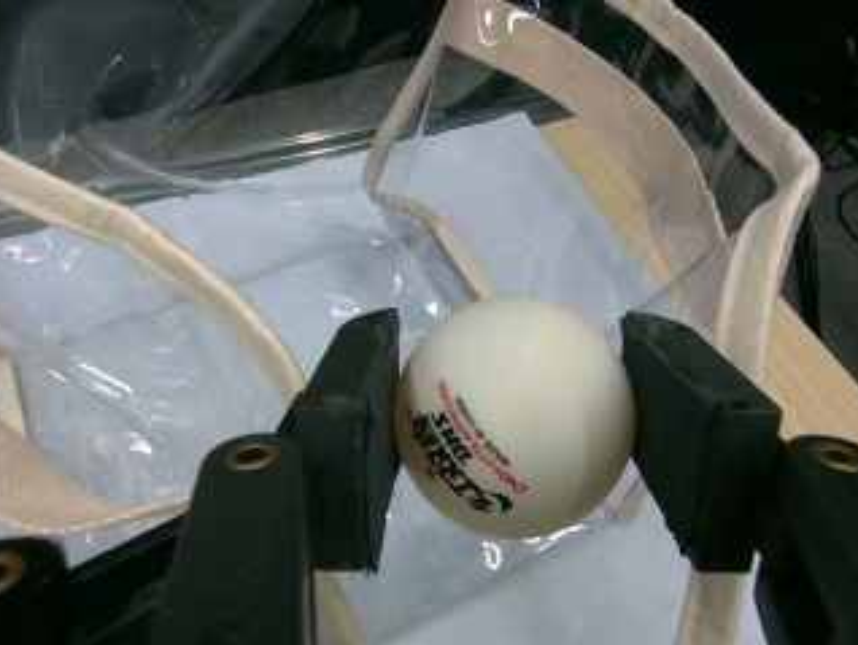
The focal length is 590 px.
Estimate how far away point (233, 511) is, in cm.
5.9
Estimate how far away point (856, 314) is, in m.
1.217
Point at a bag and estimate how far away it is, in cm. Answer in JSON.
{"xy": [665, 195], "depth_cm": 20.5}
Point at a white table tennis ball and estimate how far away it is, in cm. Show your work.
Location: (513, 425)
Edges: (513, 300), (513, 535)
Span in the image = 535 - 300 = 235 px
True span ≈ 3.6 cm
Distance = focal length · true span / span in the image = 590 · 3.6 / 235 = 9.0 cm
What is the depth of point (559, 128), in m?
0.436
